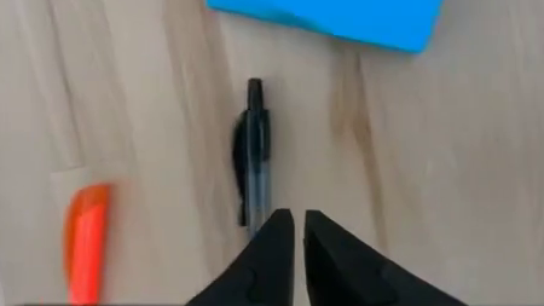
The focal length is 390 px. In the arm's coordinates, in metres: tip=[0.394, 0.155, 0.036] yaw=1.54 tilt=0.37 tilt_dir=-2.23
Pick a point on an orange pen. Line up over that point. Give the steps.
Orange pen: pixel (88, 209)
Spot straight below the gripper: (318, 192)
Error right in the image ≈ -0.097 m
Error up in the image ≈ -0.014 m
Image right, in the arm's axes = (cos(yaw), sin(yaw)) = (cos(1.54), sin(1.54)) = (0.031, 1.000)
Image up, in the arm's axes = (-sin(yaw), cos(yaw)) = (-1.000, 0.031)
Move = error right × image right + error up × image up = -0.097 × (0.031, 1.000) + (-0.014) × (-1.000, 0.031) = (0.011, -0.097) m
New position = tip + move = (0.394, 0.155) + (0.011, -0.097) = (0.405, 0.058) m
Length of the move = √(0.011² + (-0.097)²) = 0.098 m
Lined up to begin with (within 0.02 m)? 0.098 ≥ 0.02, so no
